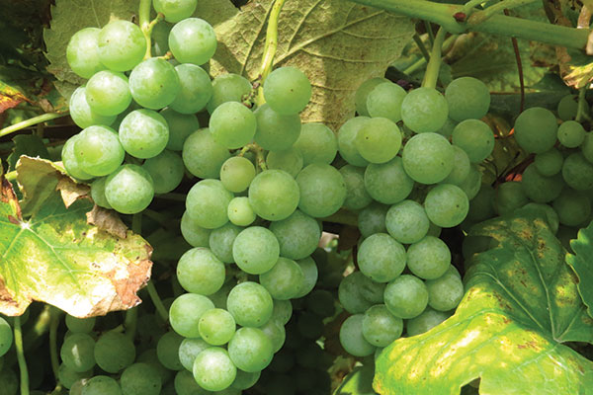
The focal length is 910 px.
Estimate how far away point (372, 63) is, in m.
0.349
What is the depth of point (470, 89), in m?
0.312
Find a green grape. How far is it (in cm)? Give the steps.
Position in the image: (320, 190)
Edge pixels: (318, 163), (323, 216)
Apparent span = √((323 - 318)² + (216 - 163)²) = 53 px
Actual span ≈ 1.7 cm
Depth = focal length · actual span / apparent span = 910 · 1.7 / 53 = 29.2 cm
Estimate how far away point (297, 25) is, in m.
0.340
